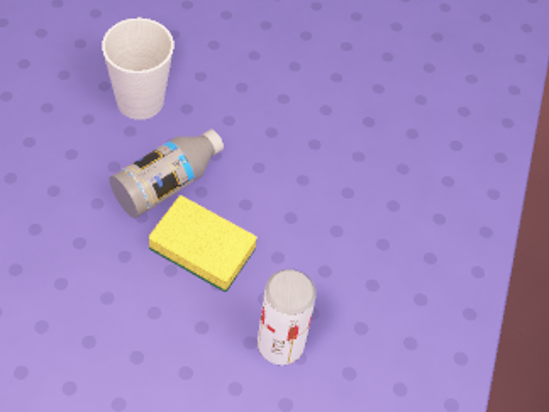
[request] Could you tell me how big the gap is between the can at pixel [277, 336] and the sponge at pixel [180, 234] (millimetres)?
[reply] ~62 millimetres.
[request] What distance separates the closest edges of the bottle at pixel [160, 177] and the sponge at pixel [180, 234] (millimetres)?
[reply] ~8 millimetres.
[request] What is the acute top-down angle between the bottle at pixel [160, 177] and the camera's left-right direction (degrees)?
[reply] ~39°.
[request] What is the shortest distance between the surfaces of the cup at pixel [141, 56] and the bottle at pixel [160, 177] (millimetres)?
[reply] ~61 millimetres.
